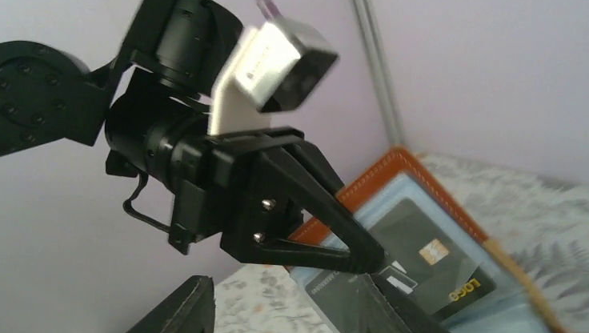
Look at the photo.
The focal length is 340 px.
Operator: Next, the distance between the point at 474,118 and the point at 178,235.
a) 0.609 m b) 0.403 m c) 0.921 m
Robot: a) 0.609 m
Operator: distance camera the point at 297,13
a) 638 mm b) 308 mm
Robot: a) 638 mm
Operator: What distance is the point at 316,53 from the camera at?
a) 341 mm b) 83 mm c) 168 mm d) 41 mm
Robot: c) 168 mm
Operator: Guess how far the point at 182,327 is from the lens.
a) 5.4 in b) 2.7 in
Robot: b) 2.7 in
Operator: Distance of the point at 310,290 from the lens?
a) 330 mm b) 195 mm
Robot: b) 195 mm
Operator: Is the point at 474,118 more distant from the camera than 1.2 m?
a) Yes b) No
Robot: b) No
